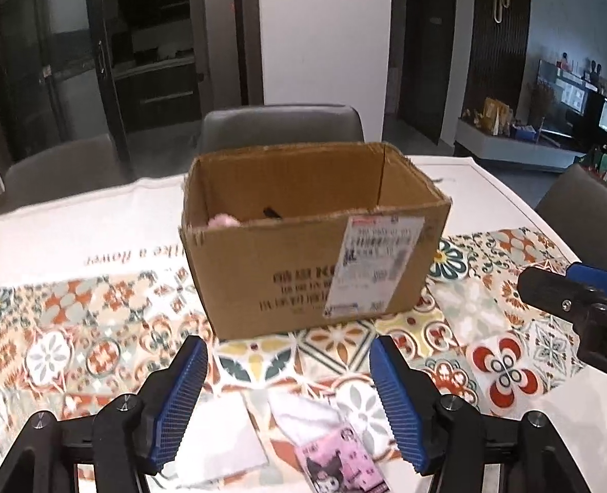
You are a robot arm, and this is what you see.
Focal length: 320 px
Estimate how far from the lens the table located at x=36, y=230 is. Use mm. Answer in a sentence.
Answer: From the lens, the table located at x=36, y=230 is about 492 mm away.
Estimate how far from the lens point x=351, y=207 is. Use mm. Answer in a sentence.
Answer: From the lens, point x=351, y=207 is about 411 mm away.
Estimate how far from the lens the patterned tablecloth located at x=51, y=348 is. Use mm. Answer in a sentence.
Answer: From the lens, the patterned tablecloth located at x=51, y=348 is about 291 mm away.
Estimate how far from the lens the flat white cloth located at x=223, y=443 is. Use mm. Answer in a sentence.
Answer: From the lens, the flat white cloth located at x=223, y=443 is about 233 mm away.
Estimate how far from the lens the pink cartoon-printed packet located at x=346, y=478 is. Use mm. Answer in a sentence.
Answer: From the lens, the pink cartoon-printed packet located at x=346, y=478 is about 191 mm away.
